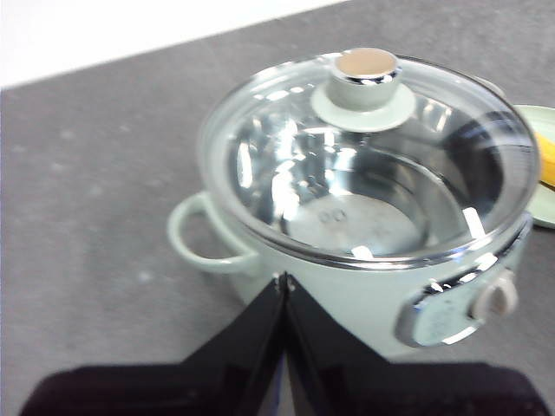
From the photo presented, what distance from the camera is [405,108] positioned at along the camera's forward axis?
0.252 meters

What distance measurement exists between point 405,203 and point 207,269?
7.97 inches

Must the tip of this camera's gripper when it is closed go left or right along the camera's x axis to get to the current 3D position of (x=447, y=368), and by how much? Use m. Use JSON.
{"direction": "right", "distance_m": 0.023}

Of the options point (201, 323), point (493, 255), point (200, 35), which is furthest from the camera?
point (200, 35)

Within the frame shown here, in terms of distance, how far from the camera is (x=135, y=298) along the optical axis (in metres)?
0.370

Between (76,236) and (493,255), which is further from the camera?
(76,236)

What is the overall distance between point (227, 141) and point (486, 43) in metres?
0.552

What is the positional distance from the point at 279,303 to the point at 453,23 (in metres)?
0.768

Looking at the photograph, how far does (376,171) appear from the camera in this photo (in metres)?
0.367

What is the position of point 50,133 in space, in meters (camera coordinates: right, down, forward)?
(-0.333, -0.108, 0.566)

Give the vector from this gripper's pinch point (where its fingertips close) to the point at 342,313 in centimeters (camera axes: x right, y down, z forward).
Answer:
(3.7, 3.9, 11.4)

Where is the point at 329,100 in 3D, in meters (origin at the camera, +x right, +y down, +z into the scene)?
(0.031, -0.074, 0.267)

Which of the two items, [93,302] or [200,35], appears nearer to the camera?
[93,302]

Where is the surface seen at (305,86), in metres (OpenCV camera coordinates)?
(0.020, -0.114, 0.366)

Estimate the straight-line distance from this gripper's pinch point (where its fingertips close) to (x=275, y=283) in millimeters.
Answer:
11

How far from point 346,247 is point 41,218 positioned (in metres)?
0.347

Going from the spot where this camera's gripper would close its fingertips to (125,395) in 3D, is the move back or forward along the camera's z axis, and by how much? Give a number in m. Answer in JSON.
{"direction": "back", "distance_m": 0.080}

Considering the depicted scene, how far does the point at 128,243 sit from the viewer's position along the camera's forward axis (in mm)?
416

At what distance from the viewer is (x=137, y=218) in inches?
17.28

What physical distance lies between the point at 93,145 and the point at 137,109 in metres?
0.091

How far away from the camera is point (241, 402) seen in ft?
0.225

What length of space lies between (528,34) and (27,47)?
0.830 metres

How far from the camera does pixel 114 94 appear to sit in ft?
2.056

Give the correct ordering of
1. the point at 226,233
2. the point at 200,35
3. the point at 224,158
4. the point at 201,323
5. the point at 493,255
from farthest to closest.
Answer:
1. the point at 200,35
2. the point at 201,323
3. the point at 224,158
4. the point at 226,233
5. the point at 493,255

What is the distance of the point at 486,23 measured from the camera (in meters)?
0.704

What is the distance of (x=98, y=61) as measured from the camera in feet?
2.281

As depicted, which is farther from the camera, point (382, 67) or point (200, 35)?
point (200, 35)
